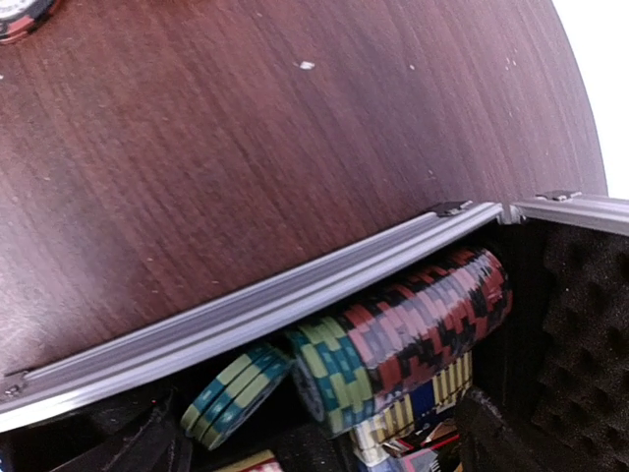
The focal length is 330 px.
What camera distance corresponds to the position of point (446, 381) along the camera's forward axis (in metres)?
0.131

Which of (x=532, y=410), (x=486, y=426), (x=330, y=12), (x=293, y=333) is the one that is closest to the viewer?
(x=486, y=426)

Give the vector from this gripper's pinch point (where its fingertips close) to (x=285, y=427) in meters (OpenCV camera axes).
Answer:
(-0.014, 0.014, 0.013)

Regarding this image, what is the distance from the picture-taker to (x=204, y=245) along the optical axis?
0.348 ft

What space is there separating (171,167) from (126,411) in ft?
0.282

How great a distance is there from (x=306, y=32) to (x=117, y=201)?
9.1cm

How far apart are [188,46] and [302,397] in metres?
0.127

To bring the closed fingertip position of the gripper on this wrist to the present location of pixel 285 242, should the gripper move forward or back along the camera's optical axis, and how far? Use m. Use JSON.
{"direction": "forward", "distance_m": 0.027}

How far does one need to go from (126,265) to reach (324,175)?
0.252 feet

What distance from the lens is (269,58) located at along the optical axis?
0.108 m

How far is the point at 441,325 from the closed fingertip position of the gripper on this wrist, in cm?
4.6

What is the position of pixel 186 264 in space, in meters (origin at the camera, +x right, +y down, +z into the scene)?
(-0.044, 0.010, 0.104)

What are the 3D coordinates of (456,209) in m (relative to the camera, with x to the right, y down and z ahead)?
(0.058, -0.010, 0.134)

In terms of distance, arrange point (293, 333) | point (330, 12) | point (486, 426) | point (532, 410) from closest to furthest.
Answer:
point (486, 426), point (293, 333), point (330, 12), point (532, 410)

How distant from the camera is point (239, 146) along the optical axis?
107mm

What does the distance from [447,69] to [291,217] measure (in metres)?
0.112

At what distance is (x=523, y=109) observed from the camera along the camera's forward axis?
0.181m

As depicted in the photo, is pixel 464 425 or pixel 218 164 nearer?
pixel 464 425

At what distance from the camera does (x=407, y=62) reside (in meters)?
0.135

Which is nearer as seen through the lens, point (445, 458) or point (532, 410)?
point (445, 458)

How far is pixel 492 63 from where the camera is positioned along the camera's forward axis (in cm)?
16.4

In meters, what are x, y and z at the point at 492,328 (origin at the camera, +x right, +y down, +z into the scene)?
(0.067, 0.037, 0.113)

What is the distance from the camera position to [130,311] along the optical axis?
96 millimetres

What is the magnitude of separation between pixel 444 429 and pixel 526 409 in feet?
0.198

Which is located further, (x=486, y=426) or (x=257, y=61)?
(x=257, y=61)

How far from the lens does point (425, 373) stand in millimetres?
96

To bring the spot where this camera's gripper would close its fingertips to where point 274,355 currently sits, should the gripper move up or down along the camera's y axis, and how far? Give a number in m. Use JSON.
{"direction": "up", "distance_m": 0.021}
